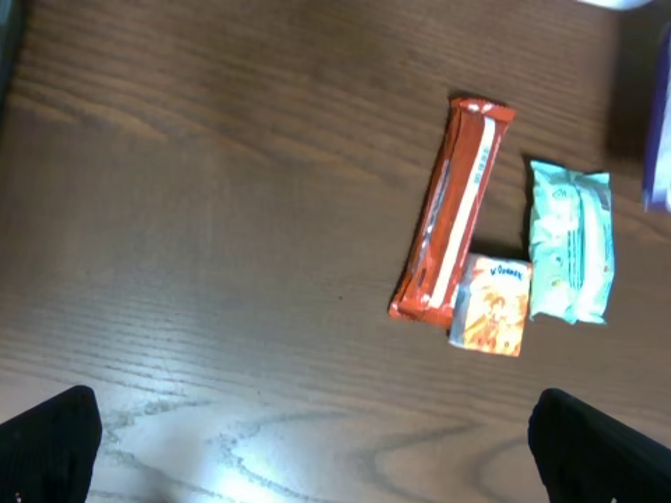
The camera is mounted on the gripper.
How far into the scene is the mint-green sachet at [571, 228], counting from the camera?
roughly 34.3 cm
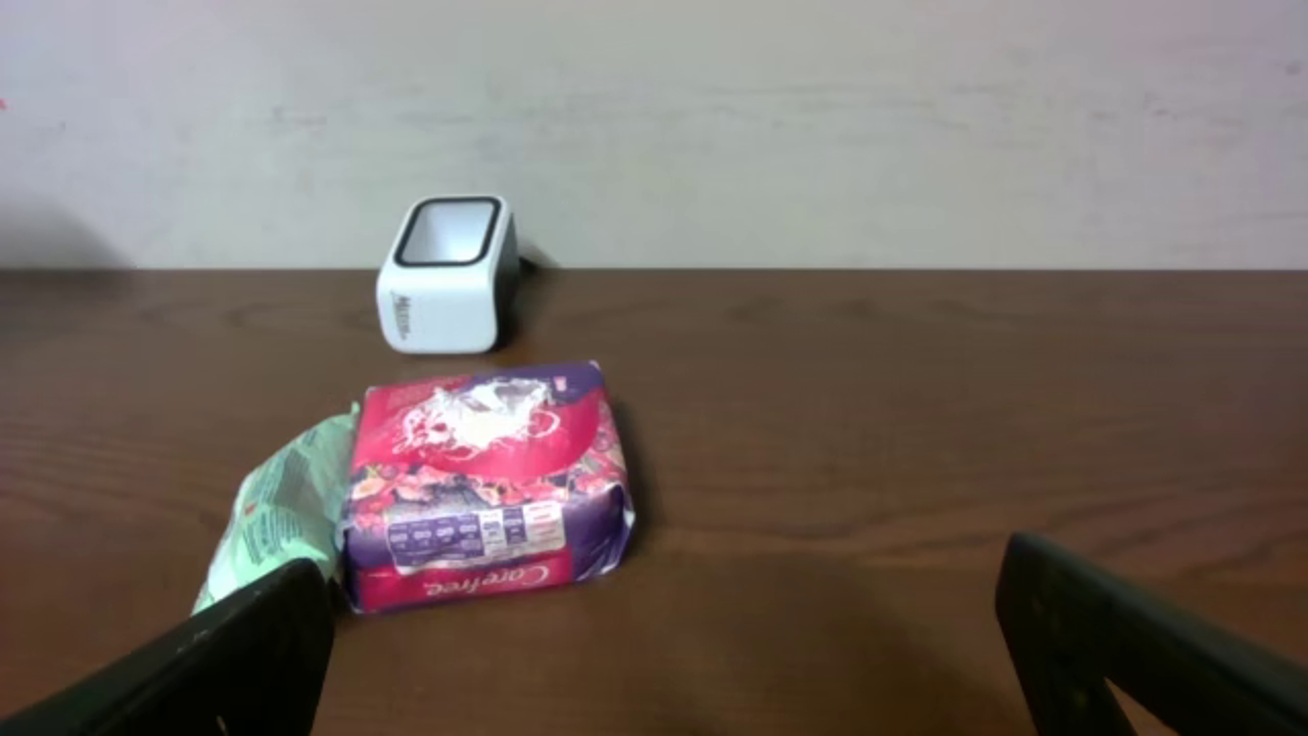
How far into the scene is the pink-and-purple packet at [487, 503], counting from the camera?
roughly 28.1 cm
